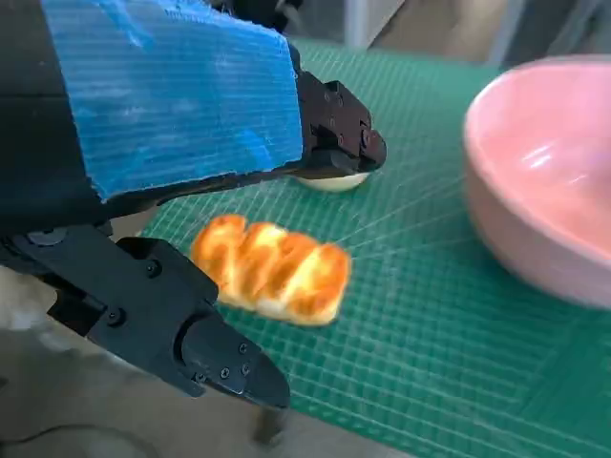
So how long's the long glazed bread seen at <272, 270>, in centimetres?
10.8
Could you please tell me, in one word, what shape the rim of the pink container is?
Round
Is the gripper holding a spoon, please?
No, it isn't.
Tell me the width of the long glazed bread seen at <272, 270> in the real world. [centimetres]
6.0
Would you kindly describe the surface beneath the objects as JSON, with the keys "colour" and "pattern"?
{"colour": "green", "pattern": "grid"}
